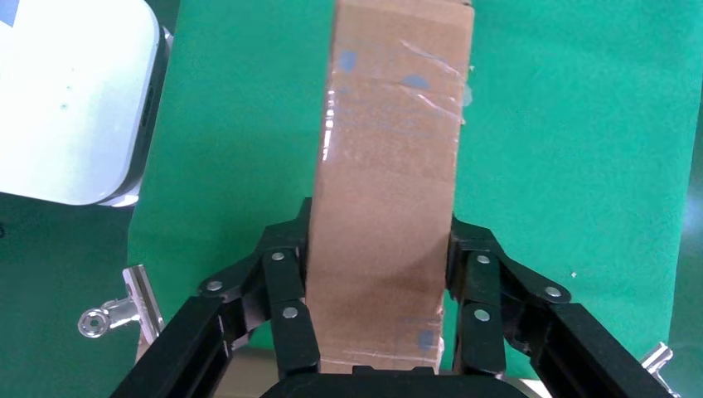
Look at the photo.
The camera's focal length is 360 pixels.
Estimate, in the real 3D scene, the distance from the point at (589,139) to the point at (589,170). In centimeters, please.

3.0 centimeters

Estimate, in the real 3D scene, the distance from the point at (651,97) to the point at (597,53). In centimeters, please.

6.9 centimeters

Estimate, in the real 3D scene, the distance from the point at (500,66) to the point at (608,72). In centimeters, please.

10.9 centimeters

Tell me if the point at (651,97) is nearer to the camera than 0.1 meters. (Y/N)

N

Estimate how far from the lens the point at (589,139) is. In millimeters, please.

352 millimeters

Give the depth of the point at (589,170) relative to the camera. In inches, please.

13.8 inches

